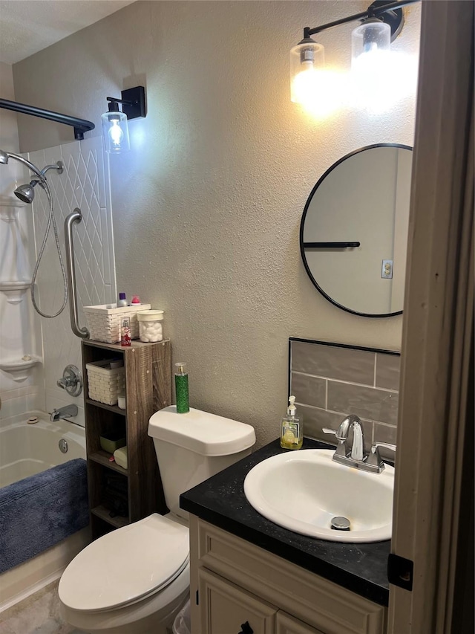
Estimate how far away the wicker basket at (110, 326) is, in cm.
197.8
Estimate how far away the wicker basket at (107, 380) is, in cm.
196.6
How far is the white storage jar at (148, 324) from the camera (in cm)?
198.3
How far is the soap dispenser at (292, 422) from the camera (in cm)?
154.3
